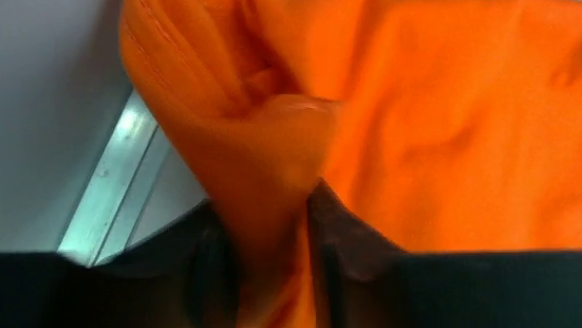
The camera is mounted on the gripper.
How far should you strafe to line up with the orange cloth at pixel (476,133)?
right by 89 mm
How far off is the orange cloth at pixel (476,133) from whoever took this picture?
186 mm
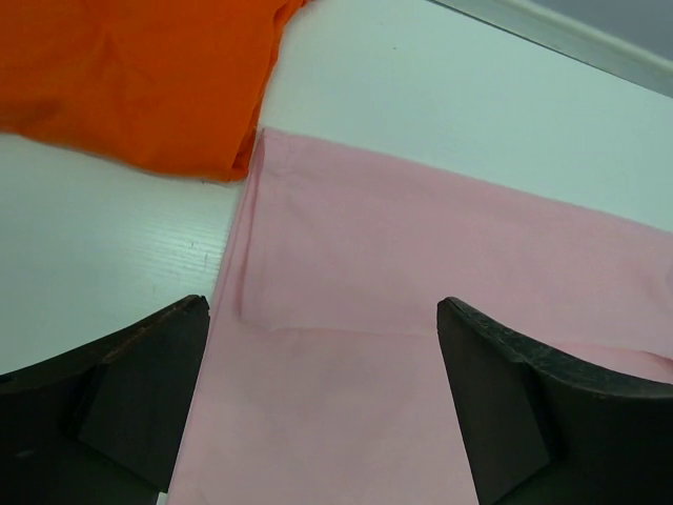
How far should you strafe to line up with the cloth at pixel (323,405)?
left by 6 mm
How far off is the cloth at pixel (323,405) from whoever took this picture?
305 mm
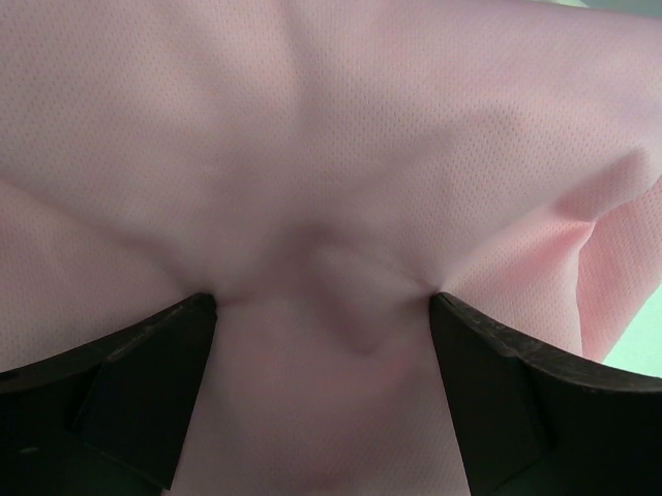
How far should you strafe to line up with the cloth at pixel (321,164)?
right by 2 mm
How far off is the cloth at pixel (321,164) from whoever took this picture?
127 mm
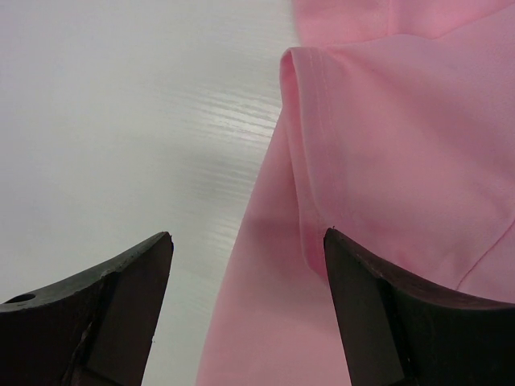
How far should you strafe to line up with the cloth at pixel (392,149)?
right by 68 mm
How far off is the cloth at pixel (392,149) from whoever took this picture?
150 mm
